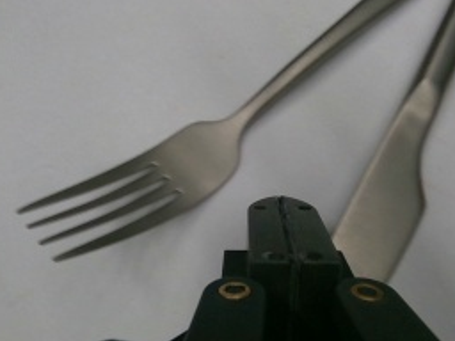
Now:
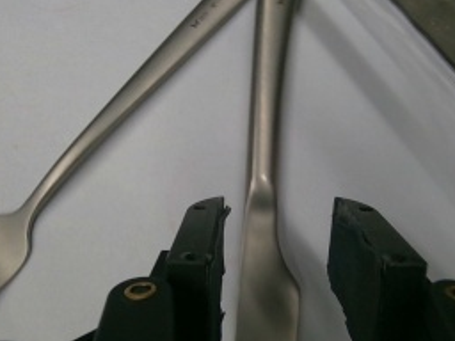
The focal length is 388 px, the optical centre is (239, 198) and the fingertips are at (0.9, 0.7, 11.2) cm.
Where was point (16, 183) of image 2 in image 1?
[223, 93]
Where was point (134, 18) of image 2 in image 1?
out of view
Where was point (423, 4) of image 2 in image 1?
out of view
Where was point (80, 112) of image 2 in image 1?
[296, 34]
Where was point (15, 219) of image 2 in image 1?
[222, 127]
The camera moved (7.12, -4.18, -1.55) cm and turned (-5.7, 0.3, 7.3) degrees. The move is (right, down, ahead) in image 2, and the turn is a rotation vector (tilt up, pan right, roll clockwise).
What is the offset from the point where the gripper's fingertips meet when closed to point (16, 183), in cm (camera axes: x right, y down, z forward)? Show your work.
In image 1: (223, 93)
Lens distortion: small
With the camera's turn undone = (223, 93) rotated by (5.7, -0.3, -7.3) degrees = (204, 54)
Disparity in x = 204 − 16 = 188 px
Pixels from centre = 204 − 239 = -35 px
Depth = (focal length × move right − pixels from centre × move ahead) ÷ disparity = (388 × 7.12 − (-35) × (-1.55)) ÷ 188 = (2762.56 − 54.25) ÷ 188 = 2708.31 ÷ 188 = 14.4 cm
Right of the camera = (x − centre x) × depth ÷ focal length = (16 − 239) × 14.4 ÷ 388 = -8.3 cm
Down from the camera = (y − centre y) × depth ÷ focal length = (183 − 198) × 14.4 ÷ 388 = -0.6 cm
From the fingertips = (right, down, depth) − fingertips = (-8.3, -0.6, 14.4) − (0.9, 0.7, 11.2) = (-9.2, -1.3, 3.2) cm
Would the fingertips close on that exact spot? no
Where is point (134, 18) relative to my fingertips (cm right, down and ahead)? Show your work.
In image 1: out of view, so can't triangulate
Depth ≈ 15.1 cm
Right of the camera = (x − centre x) × depth ÷ focal length = (134 − 239) × 15.1 ÷ 388 = -4.1 cm
Down from the camera = (y − centre y) × depth ÷ focal length = (18 − 198) × 15.1 ÷ 388 = -7.0 cm
From the fingertips = (right, down, depth) − fingertips = (-4.1, -7.0, 15.1) − (0.9, 0.7, 11.2) = (-5.0, -7.7, 3.9) cm
Would the fingertips close on that exact spot? no
